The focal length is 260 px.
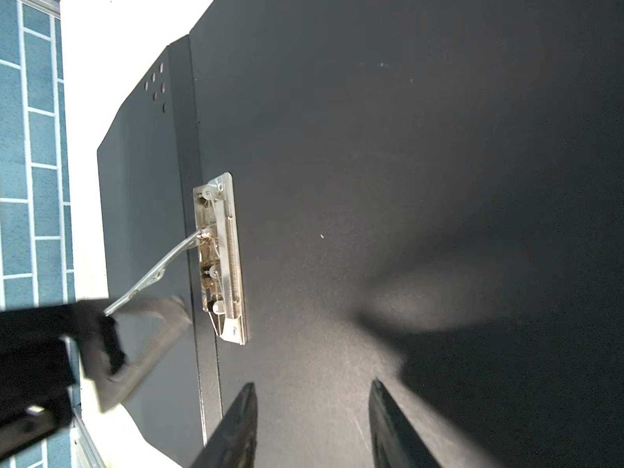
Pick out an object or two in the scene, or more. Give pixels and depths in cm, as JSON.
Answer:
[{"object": "metal clip", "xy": [220, 259], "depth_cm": 17.0}, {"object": "folder", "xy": [415, 162], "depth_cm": 9.7}]

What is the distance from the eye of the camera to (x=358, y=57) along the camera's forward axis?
0.360ft

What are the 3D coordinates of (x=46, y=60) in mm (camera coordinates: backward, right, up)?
(-490, -491, 300)

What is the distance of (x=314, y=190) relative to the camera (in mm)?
125

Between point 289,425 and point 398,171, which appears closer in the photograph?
point 398,171

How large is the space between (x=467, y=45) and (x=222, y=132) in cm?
13.5

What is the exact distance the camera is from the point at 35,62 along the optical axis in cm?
47.8

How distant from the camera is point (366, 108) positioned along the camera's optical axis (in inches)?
4.25

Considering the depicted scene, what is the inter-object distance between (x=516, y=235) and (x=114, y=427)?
0.499 metres

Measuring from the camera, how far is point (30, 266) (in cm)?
47.1

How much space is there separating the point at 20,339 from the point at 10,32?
0.630 metres

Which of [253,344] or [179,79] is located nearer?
[253,344]

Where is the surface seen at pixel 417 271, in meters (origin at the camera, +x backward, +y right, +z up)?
(-0.097, 0.039, -0.013)

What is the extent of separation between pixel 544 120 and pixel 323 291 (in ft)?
0.308

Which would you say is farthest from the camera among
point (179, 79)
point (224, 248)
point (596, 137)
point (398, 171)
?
point (179, 79)

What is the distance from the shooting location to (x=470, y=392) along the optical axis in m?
0.087

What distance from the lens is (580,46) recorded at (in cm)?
7.2

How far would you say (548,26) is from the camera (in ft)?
0.247
